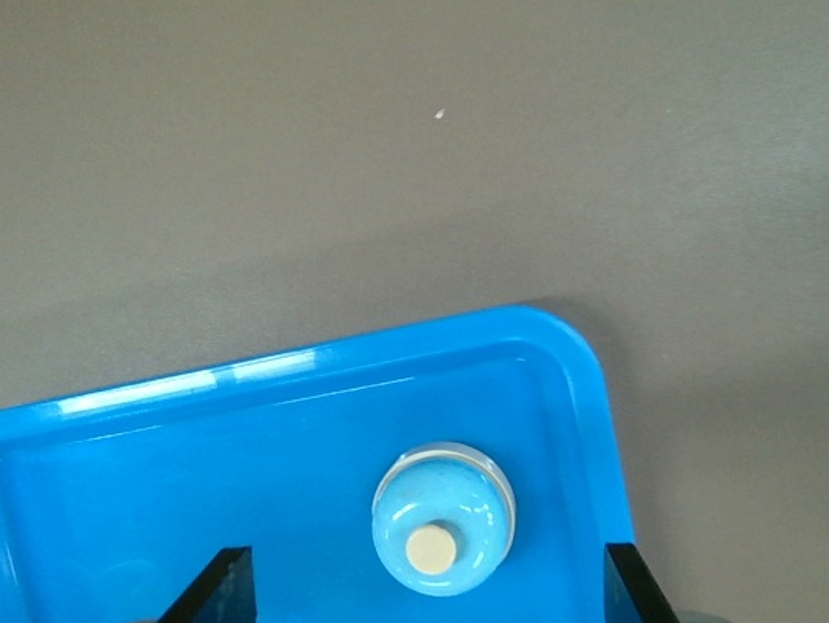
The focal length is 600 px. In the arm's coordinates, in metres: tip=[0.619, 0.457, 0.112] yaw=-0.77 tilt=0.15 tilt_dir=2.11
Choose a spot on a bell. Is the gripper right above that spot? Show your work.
Bell: pixel (441, 518)
Spot straight below the gripper: (471, 463)
Error right in the picture ≈ -0.009 m
Error up in the picture ≈ -0.019 m
Picture right, in the arm's axes = (cos(yaw), sin(yaw)) = (cos(-0.77), sin(-0.77)) = (0.718, -0.696)
Picture up, in the arm's axes = (-sin(yaw), cos(yaw)) = (0.696, 0.718)
Move = error right * picture right + error up * picture up = -0.009 * (0.718, -0.696) + (-0.019) * (0.696, 0.718) = (-0.020, -0.007) m
Goal = tip + move = (0.619, 0.457) + (-0.020, -0.007) = (0.599, 0.450) m
Length of the move = sqrt((-0.020)^2 + (-0.007)^2) = 0.021 m
Lined up (within 0.02 m)? 0.021 >= 0.02, so no
